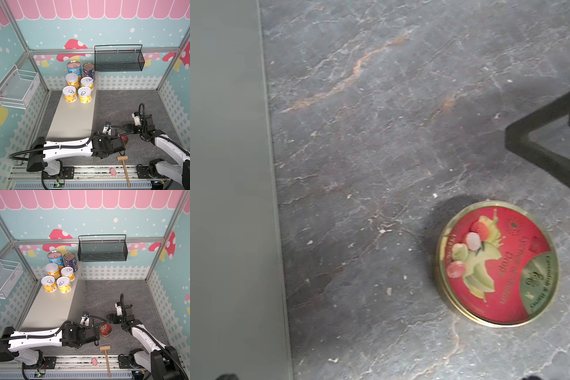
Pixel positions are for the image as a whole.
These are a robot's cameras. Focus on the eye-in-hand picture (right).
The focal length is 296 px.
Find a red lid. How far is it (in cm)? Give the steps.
Position in the image: (496, 263)
Edge pixels: (454, 306), (538, 226)
Size in the image = √((538 - 454)² + (306 - 226)²) = 116 px
Actual size ≈ 9.7 cm
Depth = focal length · actual size / size in the image = 296 · 9.7 / 116 = 24.8 cm
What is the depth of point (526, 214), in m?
0.255
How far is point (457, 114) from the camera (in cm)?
32.7
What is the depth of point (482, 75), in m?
0.340
